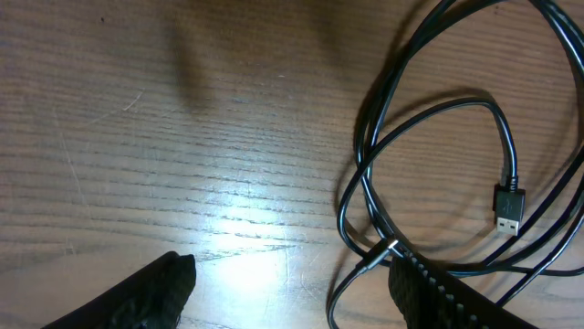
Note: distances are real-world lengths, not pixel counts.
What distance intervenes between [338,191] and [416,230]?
0.066m

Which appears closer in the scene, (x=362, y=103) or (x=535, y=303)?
(x=362, y=103)

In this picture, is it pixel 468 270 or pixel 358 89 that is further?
pixel 468 270

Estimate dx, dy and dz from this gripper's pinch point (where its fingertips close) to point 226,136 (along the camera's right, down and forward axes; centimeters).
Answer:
(-3.3, -4.8, 5.6)

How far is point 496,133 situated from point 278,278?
163mm

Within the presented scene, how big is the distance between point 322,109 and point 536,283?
0.240m

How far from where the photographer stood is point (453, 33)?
0.500 feet

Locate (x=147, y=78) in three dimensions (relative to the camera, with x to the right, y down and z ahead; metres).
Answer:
(-0.067, -0.040, 0.134)

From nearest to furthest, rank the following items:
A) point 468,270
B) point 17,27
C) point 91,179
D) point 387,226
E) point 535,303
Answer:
point 17,27, point 91,179, point 387,226, point 468,270, point 535,303

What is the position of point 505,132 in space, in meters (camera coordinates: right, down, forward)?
(0.128, -0.020, 0.178)

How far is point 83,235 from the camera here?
0.156 metres

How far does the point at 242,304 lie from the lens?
0.635 ft

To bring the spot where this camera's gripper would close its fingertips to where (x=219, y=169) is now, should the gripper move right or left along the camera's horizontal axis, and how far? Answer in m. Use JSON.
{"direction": "left", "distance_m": 0.039}

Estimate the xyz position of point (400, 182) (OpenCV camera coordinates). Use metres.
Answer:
(0.064, 0.010, 0.180)

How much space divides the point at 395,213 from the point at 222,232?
4.24 inches

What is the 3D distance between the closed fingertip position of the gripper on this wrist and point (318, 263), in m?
0.103

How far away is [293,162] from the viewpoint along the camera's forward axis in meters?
0.163

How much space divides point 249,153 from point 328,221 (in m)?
0.066

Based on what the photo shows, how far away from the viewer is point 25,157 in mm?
137

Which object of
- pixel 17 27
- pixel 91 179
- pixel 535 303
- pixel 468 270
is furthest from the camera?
pixel 535 303

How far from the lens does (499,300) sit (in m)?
0.240

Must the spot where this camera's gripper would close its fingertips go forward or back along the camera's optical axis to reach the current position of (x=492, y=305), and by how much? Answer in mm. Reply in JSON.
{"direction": "back", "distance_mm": 33}

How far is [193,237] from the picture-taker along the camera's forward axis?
0.169 metres

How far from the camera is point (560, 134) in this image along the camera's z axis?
18.9 cm

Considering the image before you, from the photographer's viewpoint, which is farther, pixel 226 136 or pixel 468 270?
pixel 468 270

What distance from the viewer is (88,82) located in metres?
0.131

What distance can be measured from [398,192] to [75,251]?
187mm
